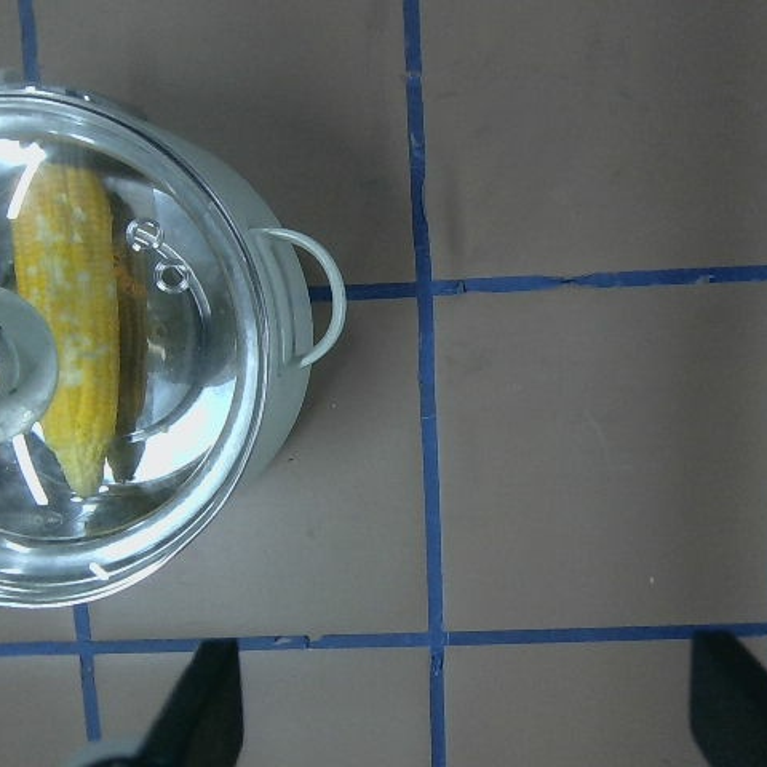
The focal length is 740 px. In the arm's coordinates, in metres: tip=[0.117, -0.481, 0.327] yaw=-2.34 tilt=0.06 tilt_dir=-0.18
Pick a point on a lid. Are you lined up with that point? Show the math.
Lid: pixel (178, 440)
Spot straight below the gripper: (443, 440)
Offset right in the picture ≈ -0.158 m
Offset up in the picture ≈ 0.010 m
Picture right, in the arm's axes = (cos(yaw), sin(yaw)) = (cos(-2.34), sin(-2.34)) = (-0.696, -0.718)
Picture up, in the arm's axes = (-sin(yaw), cos(yaw)) = (0.718, -0.696)
Move = offset right * picture right + offset up * picture up = -0.158 * (-0.696, -0.718) + 0.010 * (0.718, -0.696) = (0.117, 0.106) m
Goal = tip + move = (0.117, -0.481) + (0.117, 0.106) = (0.234, -0.375) m
Distance to move = sqrt(0.117^2 + 0.106^2) = 0.158 m
Lined up (within 0.02 m)? 0.158 >= 0.02, so no
